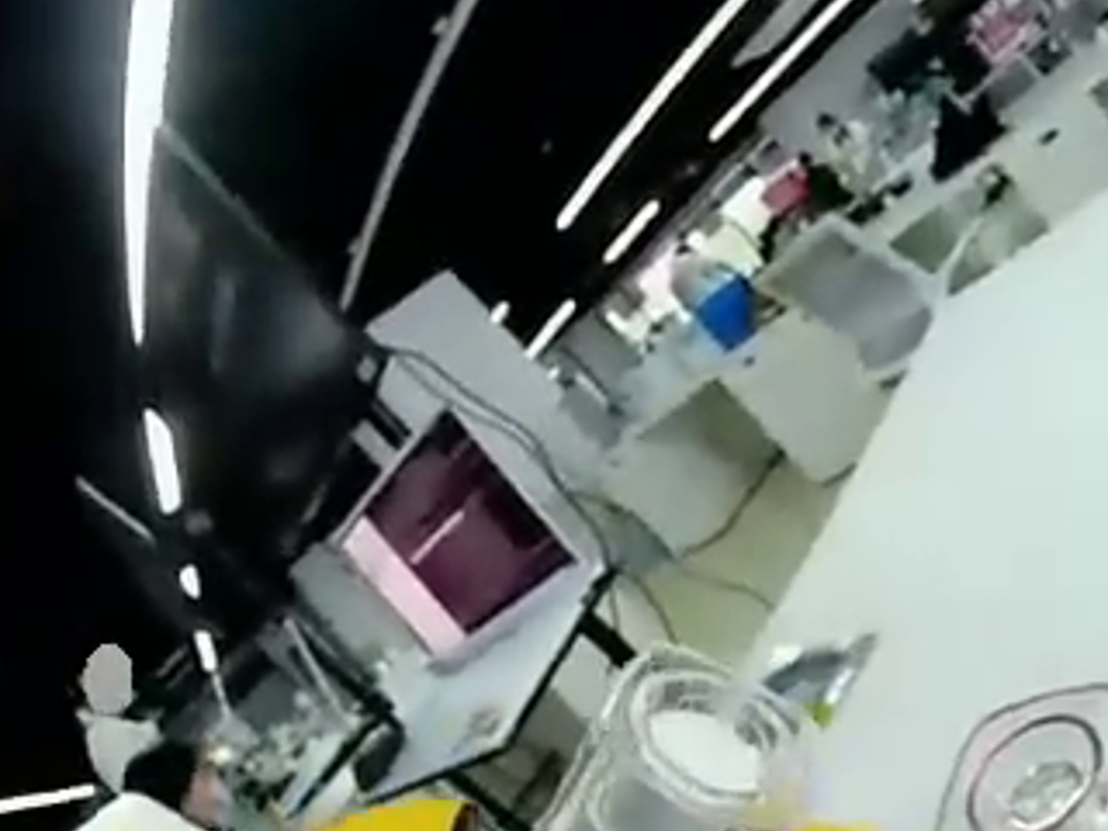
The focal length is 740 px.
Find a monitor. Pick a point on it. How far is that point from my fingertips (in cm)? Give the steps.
Where the fingertips would meet: at (674, 776), depth ~ 12.8 cm
Monitor: at (448, 541), depth ~ 85.6 cm
Forward = object depth - fingertip depth = 85.6 - 12.8 = 72.8 cm
Right of the fingertips ~ -20.7 cm
Down from the fingertips ~ 2.2 cm
Straight-line distance = sqrt(forward**2 + right**2 + down**2) = sqrt(72.8**2 + (-20.7)**2 + 2.2**2) = 75.7 cm
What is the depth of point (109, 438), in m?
2.950
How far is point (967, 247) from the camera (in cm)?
185.0
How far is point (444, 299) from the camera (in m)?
4.667
